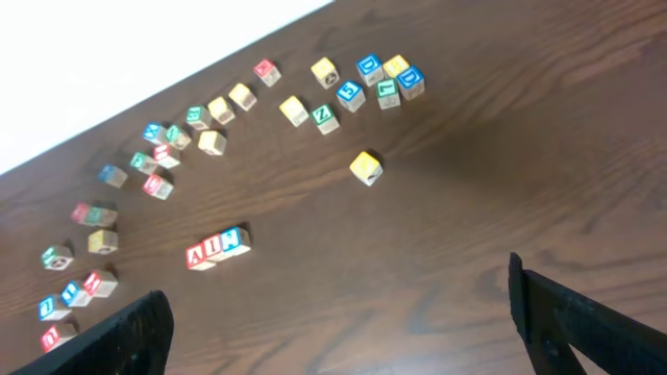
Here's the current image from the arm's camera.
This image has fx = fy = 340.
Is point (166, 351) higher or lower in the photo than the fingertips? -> lower
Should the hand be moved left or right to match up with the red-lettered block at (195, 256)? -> left
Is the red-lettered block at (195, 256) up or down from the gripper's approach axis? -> down
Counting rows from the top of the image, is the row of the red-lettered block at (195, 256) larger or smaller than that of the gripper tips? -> smaller
